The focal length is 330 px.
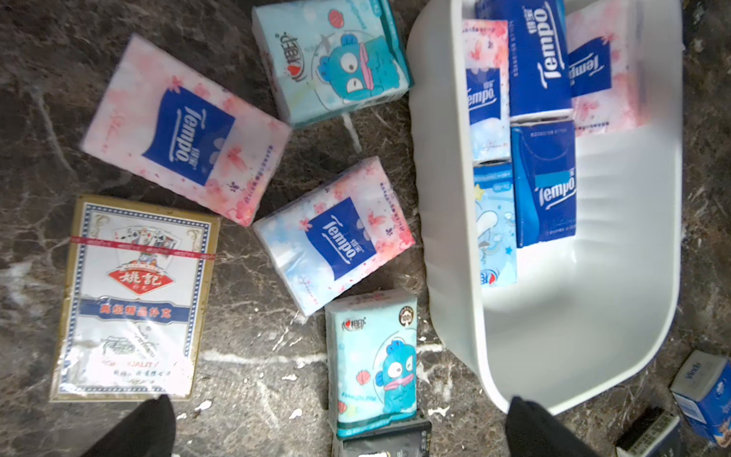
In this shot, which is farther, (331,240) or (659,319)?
(659,319)

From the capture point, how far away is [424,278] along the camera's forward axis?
0.23 metres

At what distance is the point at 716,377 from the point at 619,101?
307 millimetres

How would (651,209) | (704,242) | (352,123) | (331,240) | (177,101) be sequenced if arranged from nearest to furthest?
(177,101)
(331,240)
(352,123)
(651,209)
(704,242)

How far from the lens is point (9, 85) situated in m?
0.14

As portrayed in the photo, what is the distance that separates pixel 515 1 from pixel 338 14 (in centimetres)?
11.1

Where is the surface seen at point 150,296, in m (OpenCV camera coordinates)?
(-0.101, 0.030, 0.148)

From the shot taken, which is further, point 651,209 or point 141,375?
point 651,209

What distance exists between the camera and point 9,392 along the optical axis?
14.5cm

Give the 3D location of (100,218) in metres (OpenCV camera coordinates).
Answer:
(-0.117, -0.004, 0.138)

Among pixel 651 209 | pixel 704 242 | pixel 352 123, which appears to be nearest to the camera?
pixel 352 123

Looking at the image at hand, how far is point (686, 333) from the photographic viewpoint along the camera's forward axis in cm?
36.1

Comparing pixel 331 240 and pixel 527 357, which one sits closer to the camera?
pixel 331 240

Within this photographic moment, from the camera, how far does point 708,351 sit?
38.0 cm

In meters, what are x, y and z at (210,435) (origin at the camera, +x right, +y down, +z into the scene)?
(-0.089, 0.111, 0.182)

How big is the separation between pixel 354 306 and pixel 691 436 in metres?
0.45

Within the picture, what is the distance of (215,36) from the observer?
167 mm

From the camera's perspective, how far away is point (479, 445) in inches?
10.33

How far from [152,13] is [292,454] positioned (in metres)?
0.24

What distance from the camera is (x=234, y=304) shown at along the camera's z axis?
181 millimetres

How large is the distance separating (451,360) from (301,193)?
0.16m

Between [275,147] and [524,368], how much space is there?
0.21 m

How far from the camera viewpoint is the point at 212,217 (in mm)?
156
